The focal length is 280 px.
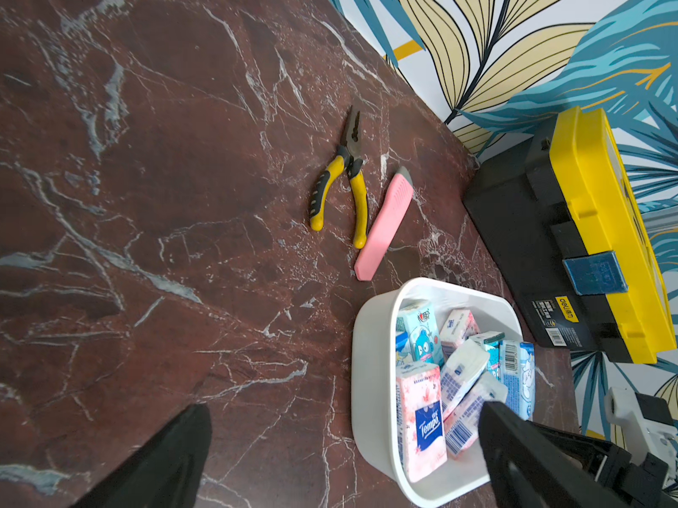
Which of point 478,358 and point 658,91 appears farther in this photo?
point 658,91

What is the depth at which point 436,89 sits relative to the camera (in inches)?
18.51

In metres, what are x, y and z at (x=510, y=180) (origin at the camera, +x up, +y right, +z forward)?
(0.097, 0.242, 0.395)

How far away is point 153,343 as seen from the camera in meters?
0.18

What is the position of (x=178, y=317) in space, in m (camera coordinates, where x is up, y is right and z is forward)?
(-0.039, -0.106, 0.192)

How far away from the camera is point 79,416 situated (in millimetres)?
155

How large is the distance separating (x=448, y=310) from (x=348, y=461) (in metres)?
0.18

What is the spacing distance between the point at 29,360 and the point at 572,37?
616 mm

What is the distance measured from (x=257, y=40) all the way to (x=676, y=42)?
536 millimetres

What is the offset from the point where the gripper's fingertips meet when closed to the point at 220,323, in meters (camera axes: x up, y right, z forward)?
(0.003, -0.087, 0.111)

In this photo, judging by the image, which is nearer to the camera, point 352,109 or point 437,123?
point 352,109

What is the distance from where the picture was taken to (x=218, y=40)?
248mm

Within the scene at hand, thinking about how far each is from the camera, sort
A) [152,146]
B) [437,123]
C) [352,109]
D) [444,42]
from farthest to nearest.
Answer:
[437,123]
[444,42]
[352,109]
[152,146]

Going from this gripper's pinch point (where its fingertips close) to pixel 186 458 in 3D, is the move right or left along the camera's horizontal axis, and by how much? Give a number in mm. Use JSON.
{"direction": "left", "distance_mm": 46}

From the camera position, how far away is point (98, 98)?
0.614 ft

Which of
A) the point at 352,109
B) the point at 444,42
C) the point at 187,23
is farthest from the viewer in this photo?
the point at 444,42

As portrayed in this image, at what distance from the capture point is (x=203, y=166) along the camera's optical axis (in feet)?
0.72

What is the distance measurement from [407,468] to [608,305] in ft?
1.32

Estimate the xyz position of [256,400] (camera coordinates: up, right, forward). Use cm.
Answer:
(-10.1, -6.0, 21.1)

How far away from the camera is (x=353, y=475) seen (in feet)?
0.81

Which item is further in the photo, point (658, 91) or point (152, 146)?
point (658, 91)

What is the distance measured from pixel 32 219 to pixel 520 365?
0.40m

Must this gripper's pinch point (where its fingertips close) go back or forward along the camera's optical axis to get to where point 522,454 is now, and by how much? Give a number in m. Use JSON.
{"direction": "back", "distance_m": 0.022}

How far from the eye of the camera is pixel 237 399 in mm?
203

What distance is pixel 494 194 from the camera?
420 mm

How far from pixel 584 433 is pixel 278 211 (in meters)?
0.84

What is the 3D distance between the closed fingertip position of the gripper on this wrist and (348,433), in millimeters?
186
